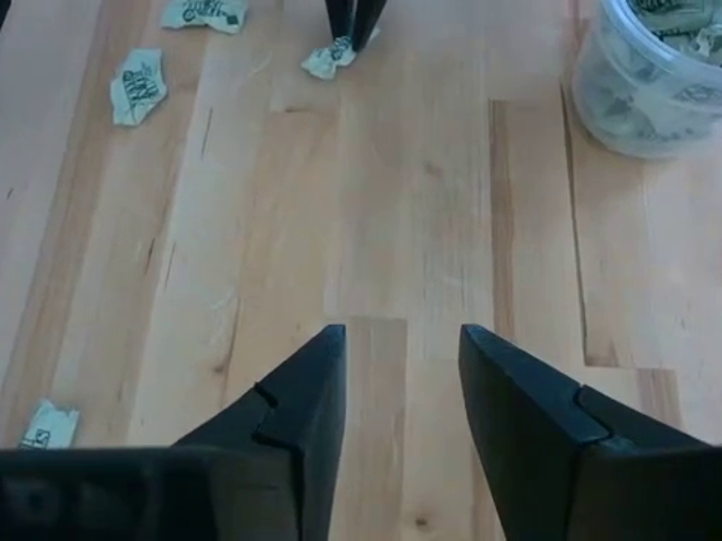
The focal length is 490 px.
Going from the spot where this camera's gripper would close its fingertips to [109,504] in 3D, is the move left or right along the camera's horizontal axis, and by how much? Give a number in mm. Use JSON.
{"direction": "left", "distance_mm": 31}

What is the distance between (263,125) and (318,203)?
0.06 m

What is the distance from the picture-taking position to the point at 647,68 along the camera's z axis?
0.20m

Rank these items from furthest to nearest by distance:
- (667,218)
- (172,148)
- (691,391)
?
(172,148)
(667,218)
(691,391)

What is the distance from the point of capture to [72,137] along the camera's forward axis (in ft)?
0.96

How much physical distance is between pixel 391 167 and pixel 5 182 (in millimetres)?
224

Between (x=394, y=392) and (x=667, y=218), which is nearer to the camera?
(x=394, y=392)

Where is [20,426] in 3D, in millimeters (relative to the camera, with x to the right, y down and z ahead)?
(-167, 77, 241)

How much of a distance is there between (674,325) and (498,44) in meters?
0.19

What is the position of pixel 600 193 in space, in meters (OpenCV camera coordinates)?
(0.132, -0.042, 0.266)

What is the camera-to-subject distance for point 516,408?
0.08 m

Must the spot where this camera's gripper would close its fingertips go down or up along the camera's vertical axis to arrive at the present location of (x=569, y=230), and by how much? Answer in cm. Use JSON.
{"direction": "up", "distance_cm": 3.9}

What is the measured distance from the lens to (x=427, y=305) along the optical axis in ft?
0.82

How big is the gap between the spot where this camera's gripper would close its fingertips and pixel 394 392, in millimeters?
135

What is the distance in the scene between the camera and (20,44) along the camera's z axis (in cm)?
31.6

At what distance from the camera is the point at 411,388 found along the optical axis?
0.782ft

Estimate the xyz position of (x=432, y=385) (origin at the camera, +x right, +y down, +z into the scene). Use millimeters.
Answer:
(35, 56, 238)

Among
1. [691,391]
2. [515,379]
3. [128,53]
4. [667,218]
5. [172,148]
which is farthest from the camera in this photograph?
[128,53]

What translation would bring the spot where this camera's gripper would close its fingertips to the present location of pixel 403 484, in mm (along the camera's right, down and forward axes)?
(8, 81, 116)

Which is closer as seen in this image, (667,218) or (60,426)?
(60,426)

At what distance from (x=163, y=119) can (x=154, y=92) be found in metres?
0.02

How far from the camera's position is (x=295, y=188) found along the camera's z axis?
0.28m

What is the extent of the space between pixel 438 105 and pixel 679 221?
0.15m

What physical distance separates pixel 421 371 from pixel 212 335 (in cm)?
10.7

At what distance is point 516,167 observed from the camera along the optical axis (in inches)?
10.76

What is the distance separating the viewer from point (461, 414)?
23.3 cm
